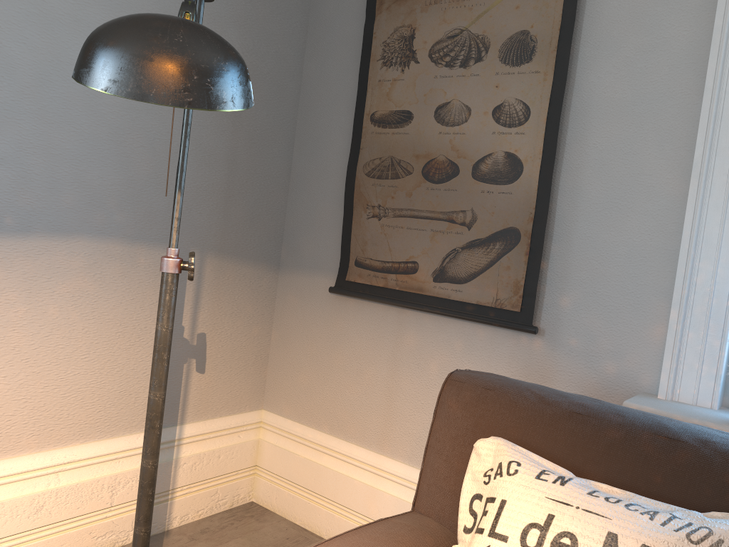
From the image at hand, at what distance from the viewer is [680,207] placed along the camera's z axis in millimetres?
1631

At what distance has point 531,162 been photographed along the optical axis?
184 centimetres

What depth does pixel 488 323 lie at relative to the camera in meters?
1.90

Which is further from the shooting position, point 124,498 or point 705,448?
point 124,498

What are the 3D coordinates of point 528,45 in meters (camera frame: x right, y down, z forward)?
(0.48, -0.66, 1.86)

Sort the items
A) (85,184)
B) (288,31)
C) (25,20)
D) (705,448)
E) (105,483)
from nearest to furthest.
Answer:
(705,448) < (25,20) < (85,184) < (105,483) < (288,31)

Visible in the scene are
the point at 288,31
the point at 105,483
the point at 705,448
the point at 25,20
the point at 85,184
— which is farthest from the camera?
the point at 288,31

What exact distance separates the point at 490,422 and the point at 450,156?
3.24 ft

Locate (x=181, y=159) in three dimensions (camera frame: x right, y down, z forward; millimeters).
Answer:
(-338, -202, 1163)

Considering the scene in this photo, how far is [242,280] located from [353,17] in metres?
1.05

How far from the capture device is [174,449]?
2.18 m

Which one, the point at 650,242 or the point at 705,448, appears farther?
the point at 650,242

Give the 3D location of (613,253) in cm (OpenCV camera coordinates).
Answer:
(68, -4, 173)

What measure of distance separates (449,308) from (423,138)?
562mm

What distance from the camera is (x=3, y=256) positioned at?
5.52 ft

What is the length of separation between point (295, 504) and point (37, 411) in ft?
3.24

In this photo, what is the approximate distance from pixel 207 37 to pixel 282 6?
199 cm

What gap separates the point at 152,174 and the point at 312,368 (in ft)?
2.98

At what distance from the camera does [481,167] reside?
194 centimetres

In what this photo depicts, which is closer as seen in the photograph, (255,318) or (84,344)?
(84,344)

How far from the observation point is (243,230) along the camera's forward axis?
233 centimetres

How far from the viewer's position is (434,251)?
6.68 ft

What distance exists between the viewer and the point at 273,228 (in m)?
2.45
